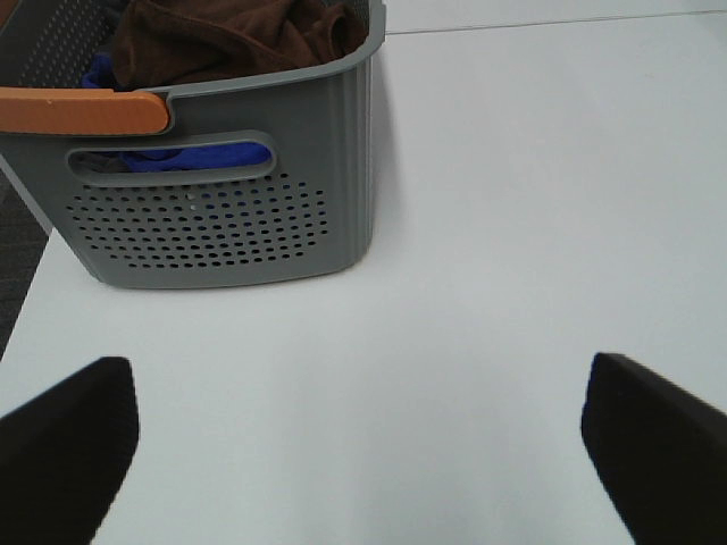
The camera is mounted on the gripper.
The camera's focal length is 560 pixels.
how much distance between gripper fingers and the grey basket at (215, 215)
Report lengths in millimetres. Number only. 273
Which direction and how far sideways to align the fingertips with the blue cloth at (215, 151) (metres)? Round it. left by 0.08
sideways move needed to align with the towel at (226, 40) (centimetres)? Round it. left by 10
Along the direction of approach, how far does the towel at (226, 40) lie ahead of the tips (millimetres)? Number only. 361
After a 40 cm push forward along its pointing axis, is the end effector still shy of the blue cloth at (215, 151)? No
